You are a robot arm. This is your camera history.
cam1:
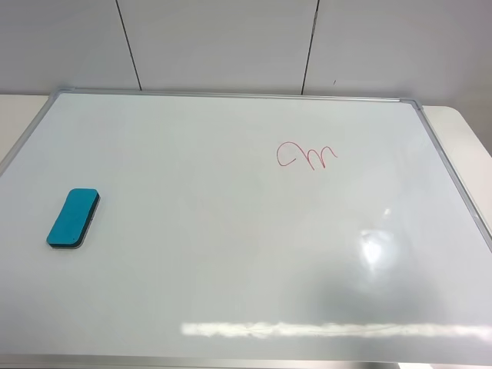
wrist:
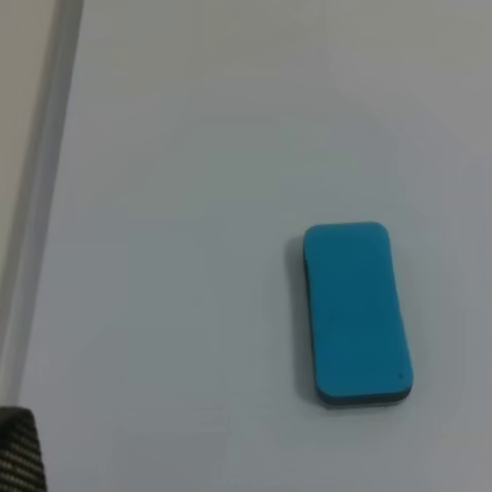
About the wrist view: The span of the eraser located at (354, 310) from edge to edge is 4.7 centimetres.
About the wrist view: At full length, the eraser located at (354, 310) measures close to 10.2 centimetres.
